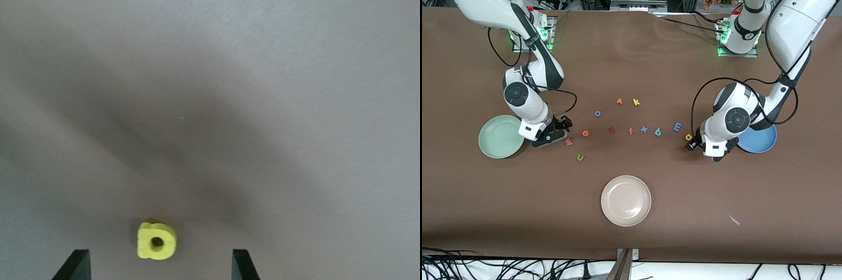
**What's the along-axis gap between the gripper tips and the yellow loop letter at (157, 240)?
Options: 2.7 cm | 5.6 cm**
5.6 cm

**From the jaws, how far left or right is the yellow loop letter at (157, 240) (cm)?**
0.6 cm to the left

